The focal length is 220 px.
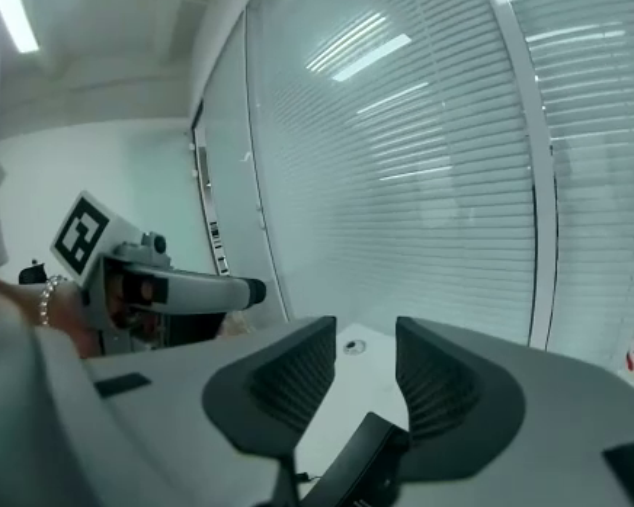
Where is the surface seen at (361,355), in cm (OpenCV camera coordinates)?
(11.1, 28.3, 58.6)

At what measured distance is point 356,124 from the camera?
524mm

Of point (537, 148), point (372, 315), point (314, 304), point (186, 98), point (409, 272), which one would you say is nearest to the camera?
point (537, 148)

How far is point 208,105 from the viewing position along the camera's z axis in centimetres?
162.8

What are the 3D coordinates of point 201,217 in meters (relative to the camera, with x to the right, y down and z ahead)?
(-1.496, -0.420, 2.767)

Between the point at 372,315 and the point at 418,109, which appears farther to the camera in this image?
the point at 372,315

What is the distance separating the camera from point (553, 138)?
19.6cm

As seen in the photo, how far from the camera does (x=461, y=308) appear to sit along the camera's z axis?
45.6 centimetres

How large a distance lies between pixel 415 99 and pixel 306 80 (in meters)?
0.438

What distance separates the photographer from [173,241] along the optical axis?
265.8 centimetres

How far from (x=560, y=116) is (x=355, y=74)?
1.659 ft

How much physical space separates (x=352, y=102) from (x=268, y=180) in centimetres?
58.3

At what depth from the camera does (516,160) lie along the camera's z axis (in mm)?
265

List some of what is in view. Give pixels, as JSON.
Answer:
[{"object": "telephone", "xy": [358, 487]}]

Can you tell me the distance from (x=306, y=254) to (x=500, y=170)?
2.420 ft

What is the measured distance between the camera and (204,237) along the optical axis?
281.6cm

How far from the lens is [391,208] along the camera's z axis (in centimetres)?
52.9

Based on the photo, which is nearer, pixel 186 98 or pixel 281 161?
pixel 281 161
